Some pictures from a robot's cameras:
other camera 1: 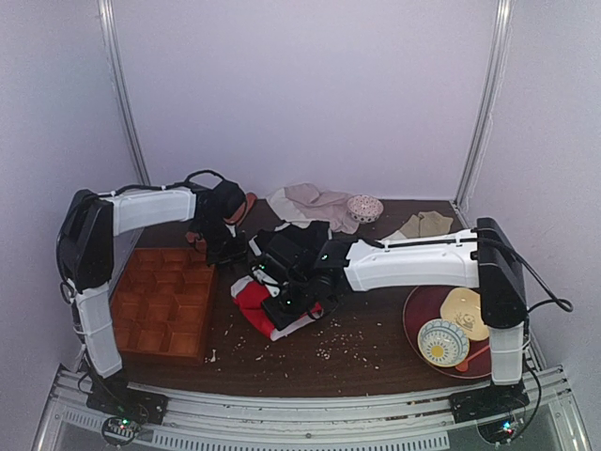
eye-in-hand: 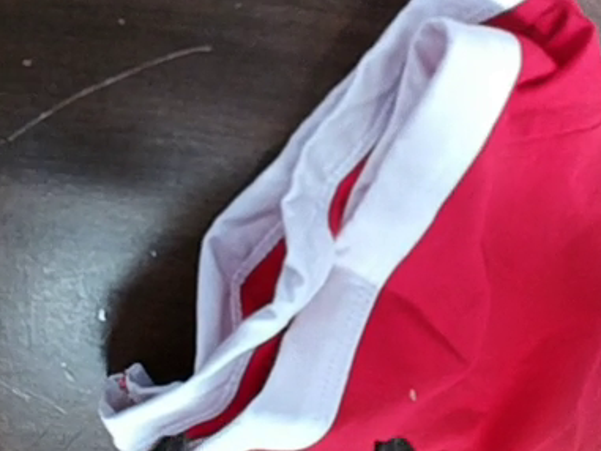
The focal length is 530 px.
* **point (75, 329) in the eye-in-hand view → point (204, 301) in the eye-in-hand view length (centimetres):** 4.1
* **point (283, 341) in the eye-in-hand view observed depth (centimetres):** 12.5
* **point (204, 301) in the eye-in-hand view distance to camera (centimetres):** 13.1
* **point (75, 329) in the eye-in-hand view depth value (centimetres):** 13.8
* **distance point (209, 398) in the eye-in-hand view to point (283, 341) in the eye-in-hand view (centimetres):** 2.3
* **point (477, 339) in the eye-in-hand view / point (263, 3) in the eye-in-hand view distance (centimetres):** 11.5
